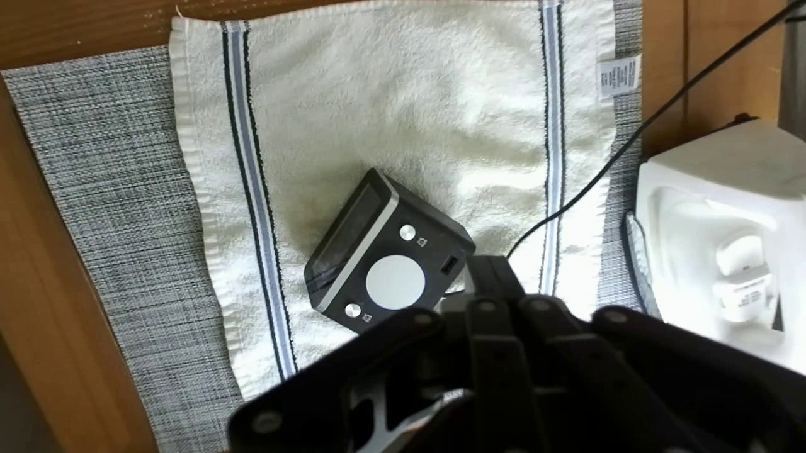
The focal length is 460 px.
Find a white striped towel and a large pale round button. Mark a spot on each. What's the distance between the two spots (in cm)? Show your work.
White striped towel: at (435, 92), depth ≈ 33.7 cm
Large pale round button: at (395, 277), depth ≈ 31.5 cm
Difference in the image plane ≈ 13.6 cm
Depth difference = 33.7 − 31.5 = 2.2 cm
Total distance = √(difference in the image plane² + depth difference²) = √(13.6² + 2.2²) = 13.8 cm
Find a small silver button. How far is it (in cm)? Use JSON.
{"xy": [407, 231], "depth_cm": 30.3}
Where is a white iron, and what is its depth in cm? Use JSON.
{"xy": [720, 197], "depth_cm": 29.7}
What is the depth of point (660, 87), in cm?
35.8
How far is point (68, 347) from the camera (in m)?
0.372
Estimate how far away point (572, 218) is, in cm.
38.1
